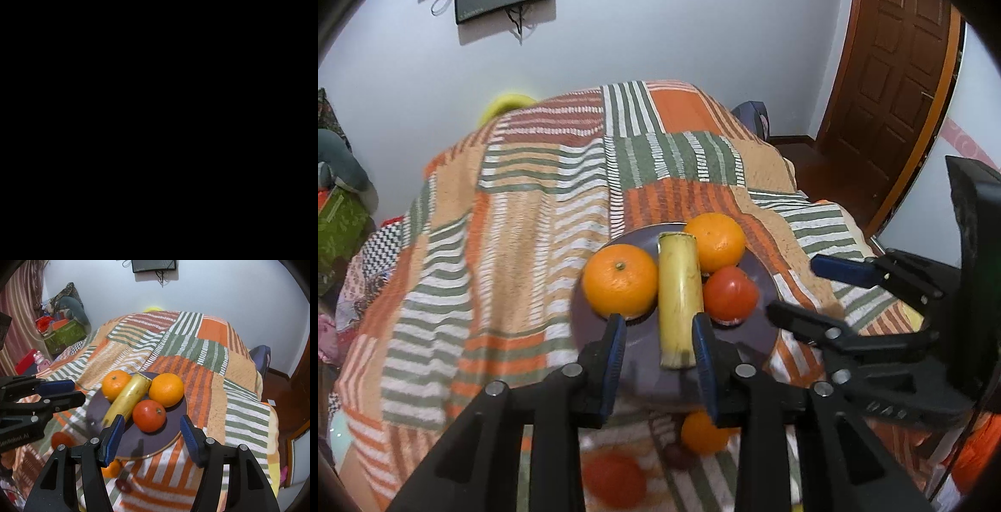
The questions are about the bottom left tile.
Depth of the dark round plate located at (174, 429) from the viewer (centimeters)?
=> 17.2
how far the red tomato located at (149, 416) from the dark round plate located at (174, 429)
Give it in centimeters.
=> 4.6
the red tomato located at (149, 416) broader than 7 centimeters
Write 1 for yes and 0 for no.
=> 0
